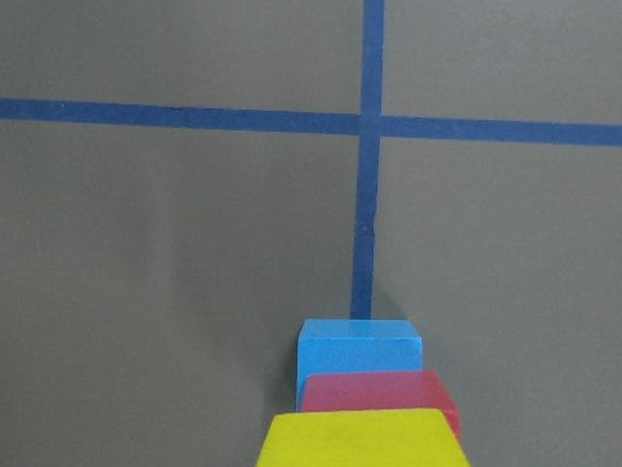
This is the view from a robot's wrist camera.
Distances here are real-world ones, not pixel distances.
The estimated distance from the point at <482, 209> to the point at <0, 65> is 24 cm.
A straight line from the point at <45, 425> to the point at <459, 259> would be 21 cm long.
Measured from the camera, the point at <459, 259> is 28 cm away.
